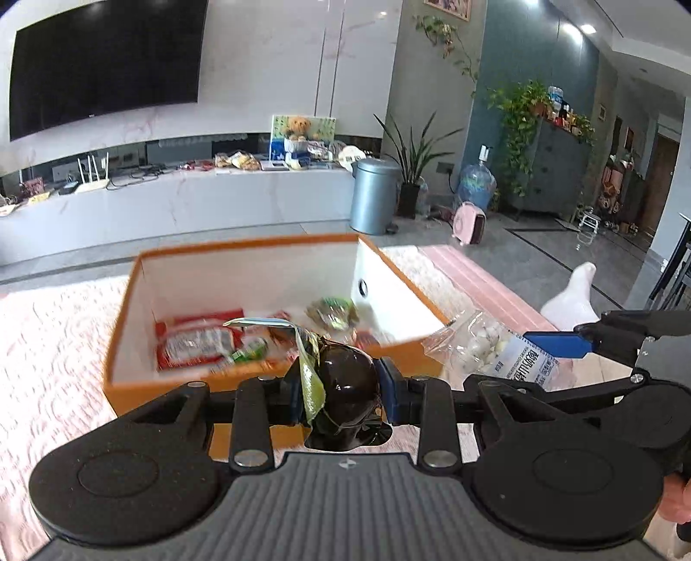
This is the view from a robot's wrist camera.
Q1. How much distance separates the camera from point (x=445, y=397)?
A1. approx. 8.6 cm

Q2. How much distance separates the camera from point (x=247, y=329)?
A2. approx. 39.1 cm

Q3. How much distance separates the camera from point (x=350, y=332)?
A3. approx. 38.3 cm

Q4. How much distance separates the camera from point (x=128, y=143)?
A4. approx. 135.4 cm

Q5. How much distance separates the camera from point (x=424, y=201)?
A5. approx. 216.6 cm

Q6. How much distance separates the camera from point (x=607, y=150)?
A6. approx. 303.9 cm

